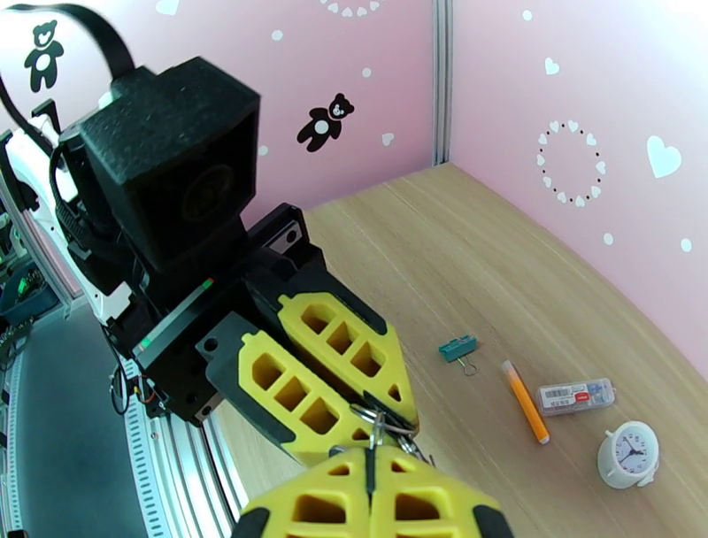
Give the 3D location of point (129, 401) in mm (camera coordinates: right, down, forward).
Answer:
(-381, 196, 480)

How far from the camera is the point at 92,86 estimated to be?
464 millimetres

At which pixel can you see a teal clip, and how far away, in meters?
(458, 347), 0.516 meters

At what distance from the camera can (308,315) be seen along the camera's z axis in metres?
0.130

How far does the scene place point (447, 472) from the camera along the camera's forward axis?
0.398 m

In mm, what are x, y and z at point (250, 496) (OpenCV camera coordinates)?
(-144, 269, 385)

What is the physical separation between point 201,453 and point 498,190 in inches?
32.05

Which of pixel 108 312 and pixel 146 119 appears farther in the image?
pixel 108 312

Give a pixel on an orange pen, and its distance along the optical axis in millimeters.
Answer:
[525,402], 442 millimeters

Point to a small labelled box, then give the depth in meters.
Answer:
(575, 395), 0.428 meters

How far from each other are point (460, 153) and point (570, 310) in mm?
540

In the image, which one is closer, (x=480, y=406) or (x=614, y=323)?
(x=480, y=406)

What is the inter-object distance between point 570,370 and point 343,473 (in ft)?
1.682

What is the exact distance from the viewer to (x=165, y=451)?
0.424 m

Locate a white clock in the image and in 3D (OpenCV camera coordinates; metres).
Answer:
(628, 453), at (0.343, 0.227, 0.344)

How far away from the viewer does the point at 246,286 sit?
136 mm

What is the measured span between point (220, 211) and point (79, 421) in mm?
626

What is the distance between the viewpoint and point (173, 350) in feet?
0.388

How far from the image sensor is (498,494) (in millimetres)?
368

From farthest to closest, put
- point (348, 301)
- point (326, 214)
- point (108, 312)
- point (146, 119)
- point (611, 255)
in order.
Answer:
point (326, 214), point (611, 255), point (108, 312), point (348, 301), point (146, 119)

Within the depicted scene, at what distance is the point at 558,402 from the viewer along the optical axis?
42.8 centimetres
